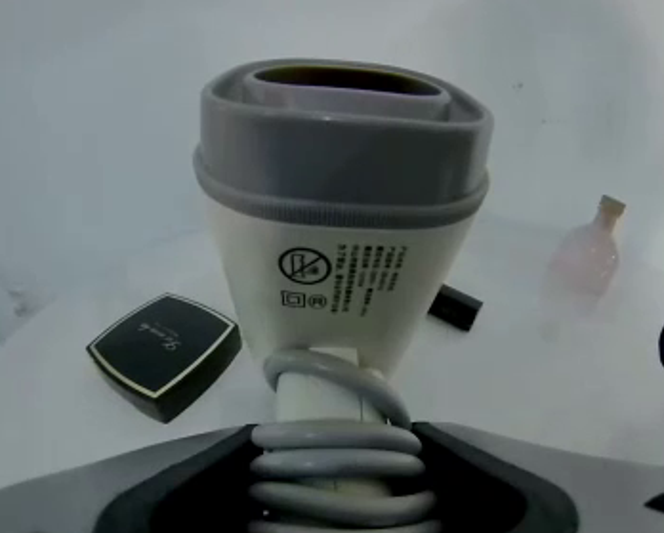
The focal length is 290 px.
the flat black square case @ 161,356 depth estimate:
122 mm
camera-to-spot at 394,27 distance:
323 mm
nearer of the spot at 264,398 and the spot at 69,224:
the spot at 264,398
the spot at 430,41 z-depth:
327 mm
